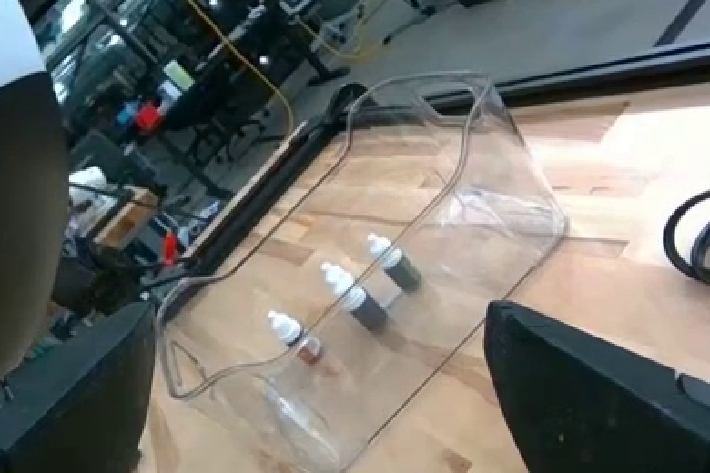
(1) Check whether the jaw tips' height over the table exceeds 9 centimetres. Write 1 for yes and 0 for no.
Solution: 1
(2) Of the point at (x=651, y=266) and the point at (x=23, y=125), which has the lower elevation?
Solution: the point at (x=651, y=266)
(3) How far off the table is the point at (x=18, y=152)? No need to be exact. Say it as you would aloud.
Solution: twenty-four centimetres
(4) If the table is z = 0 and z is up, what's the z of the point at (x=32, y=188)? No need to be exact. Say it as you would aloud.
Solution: twenty-four centimetres
